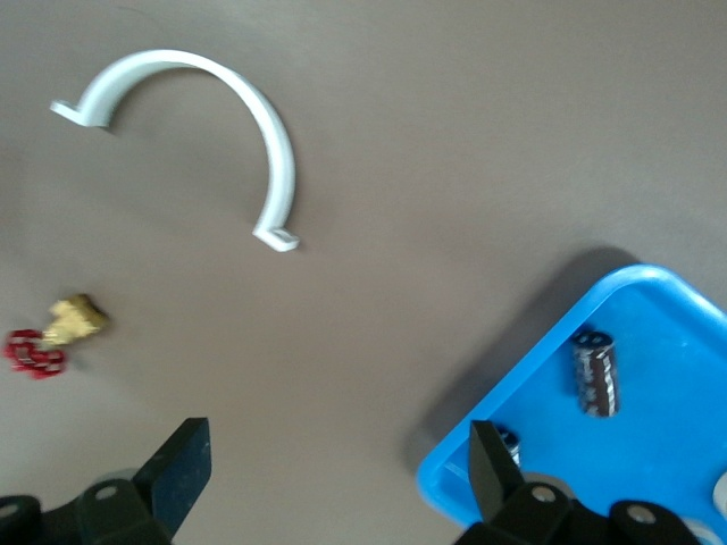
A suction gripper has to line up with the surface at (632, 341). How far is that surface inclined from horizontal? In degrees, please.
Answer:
0 deg
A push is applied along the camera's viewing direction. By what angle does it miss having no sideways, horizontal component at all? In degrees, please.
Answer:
18 deg
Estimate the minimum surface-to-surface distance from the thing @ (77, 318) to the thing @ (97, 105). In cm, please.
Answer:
14.2 centimeters
